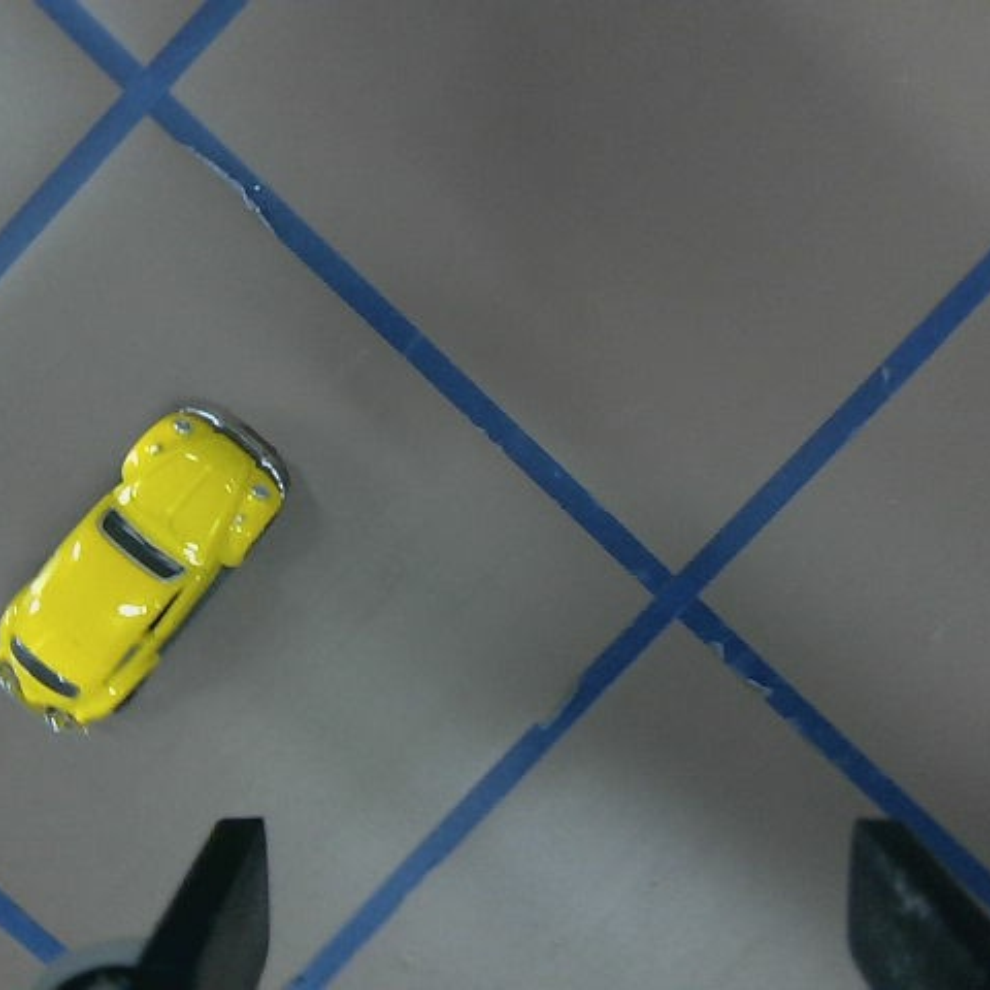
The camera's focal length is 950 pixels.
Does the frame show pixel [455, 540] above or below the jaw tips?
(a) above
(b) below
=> (a) above
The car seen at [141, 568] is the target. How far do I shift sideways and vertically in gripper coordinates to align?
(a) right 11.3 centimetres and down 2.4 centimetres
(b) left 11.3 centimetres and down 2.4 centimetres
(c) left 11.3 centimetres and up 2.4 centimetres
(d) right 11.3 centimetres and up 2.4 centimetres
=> (c) left 11.3 centimetres and up 2.4 centimetres
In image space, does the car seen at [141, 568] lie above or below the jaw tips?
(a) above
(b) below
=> (a) above
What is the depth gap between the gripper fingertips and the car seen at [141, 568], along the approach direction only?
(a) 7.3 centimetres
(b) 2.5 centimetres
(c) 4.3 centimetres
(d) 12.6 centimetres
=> (d) 12.6 centimetres
